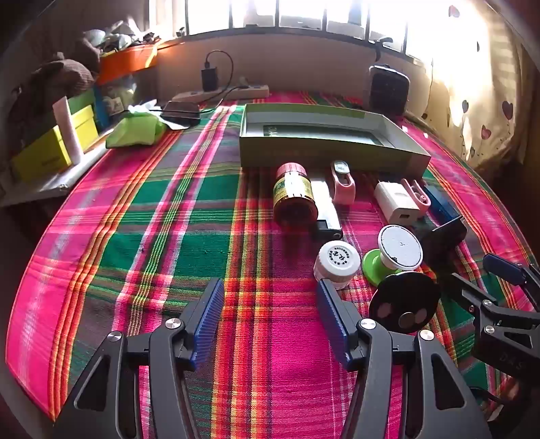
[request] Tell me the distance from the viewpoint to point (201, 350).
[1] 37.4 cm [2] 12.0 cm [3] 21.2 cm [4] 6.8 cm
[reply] 4
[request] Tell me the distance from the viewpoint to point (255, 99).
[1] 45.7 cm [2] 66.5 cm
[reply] 1
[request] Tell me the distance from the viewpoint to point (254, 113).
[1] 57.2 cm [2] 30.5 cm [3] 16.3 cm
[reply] 2
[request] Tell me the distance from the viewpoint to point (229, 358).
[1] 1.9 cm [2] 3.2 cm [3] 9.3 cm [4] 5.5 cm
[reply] 3
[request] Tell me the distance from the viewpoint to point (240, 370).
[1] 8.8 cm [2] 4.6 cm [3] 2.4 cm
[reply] 1
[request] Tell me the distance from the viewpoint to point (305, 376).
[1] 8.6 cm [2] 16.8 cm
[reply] 1
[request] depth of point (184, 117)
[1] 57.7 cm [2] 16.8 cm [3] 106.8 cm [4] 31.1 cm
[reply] 4
